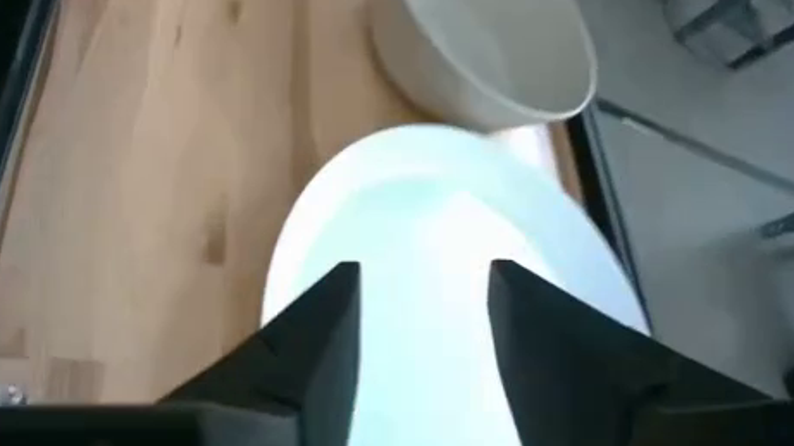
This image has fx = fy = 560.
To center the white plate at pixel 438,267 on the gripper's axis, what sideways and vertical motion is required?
You'd move 2.0 centimetres to the right and 9.5 centimetres down.
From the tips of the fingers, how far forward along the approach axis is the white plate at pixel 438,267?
Estimated 19.6 centimetres.
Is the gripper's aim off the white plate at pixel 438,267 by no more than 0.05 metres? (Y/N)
N
